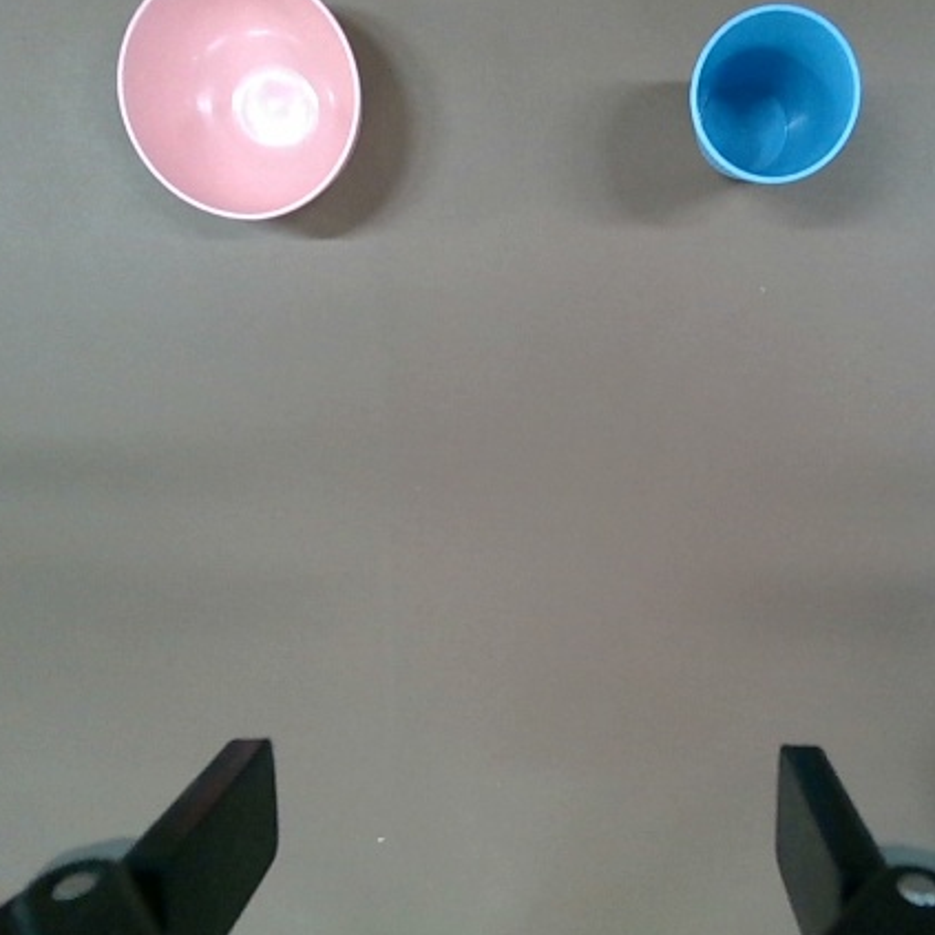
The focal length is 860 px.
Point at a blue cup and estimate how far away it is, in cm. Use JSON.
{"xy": [774, 93], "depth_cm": 50.4}
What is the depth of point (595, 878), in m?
0.625
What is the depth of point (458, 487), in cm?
56.8
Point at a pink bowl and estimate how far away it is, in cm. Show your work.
Pixel: (239, 78)
Edges: (118, 89), (359, 89)
Apparent size = 359 - 118 = 241 px
Real size: about 13.3 cm
Distance from the camera = focal length * real size / apparent size = 860 * 13.3 / 241 = 47.5 cm
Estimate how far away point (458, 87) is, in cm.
51.8
